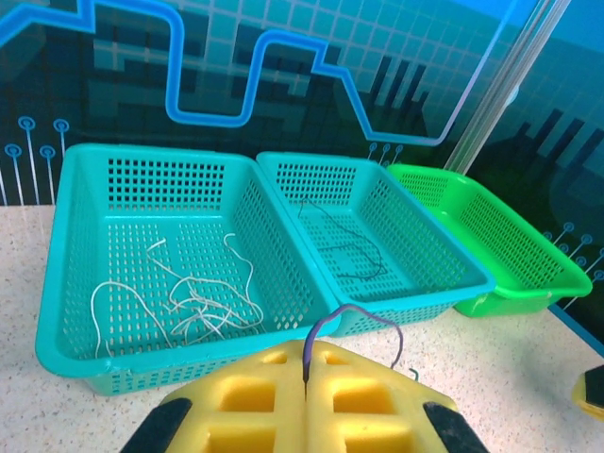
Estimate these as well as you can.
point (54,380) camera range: 346 millimetres
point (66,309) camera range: 309 millimetres
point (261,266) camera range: 503 millimetres
